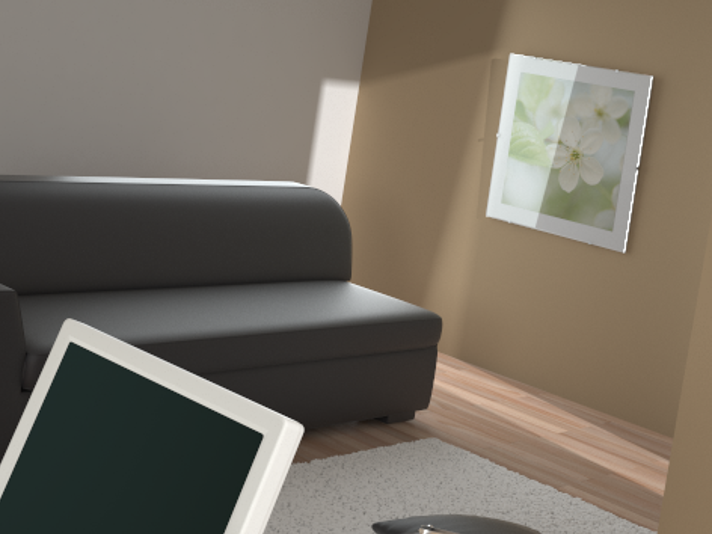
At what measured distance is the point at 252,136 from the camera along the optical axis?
6.74m

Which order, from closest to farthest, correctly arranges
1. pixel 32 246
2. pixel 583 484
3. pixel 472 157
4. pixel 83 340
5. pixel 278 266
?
pixel 83 340 → pixel 32 246 → pixel 583 484 → pixel 278 266 → pixel 472 157

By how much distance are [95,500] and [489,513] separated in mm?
2993

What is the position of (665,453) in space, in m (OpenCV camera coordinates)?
(1.31, 0.78, 5.72)

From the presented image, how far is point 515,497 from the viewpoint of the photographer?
4.79 meters

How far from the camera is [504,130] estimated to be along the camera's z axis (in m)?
6.49

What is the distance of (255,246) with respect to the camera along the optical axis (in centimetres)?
552

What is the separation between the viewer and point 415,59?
6919 millimetres

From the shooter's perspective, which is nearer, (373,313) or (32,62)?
(373,313)

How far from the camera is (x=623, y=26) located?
6.04m

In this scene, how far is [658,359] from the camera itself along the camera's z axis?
600 cm

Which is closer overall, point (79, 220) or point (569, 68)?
point (79, 220)

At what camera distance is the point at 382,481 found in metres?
4.73

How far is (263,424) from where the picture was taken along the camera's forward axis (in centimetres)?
161

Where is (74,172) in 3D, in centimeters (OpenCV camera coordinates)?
(-127, -43, 602)

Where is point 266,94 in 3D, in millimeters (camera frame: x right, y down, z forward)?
(-458, -882, 6732)

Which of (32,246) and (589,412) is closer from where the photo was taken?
(32,246)

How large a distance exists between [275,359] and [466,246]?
6.88 feet

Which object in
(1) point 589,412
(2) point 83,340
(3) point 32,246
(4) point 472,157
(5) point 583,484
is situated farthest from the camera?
(4) point 472,157

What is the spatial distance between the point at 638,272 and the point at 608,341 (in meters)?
0.36

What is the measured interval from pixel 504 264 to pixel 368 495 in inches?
88.0

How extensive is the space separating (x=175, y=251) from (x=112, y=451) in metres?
3.49

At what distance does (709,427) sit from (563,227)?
3.70 meters
